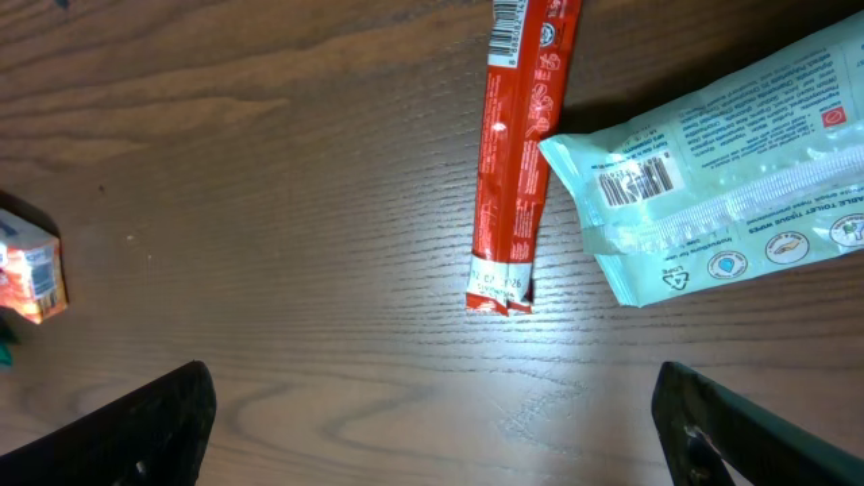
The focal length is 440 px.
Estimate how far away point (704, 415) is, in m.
0.07
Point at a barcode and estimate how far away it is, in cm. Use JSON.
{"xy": [637, 182], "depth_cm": 15.6}
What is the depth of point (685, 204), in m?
0.15
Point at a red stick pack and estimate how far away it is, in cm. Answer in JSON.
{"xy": [532, 39], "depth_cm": 15.7}
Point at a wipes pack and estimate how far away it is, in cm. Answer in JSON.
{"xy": [716, 189], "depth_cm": 14.9}
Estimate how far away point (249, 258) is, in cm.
26.7
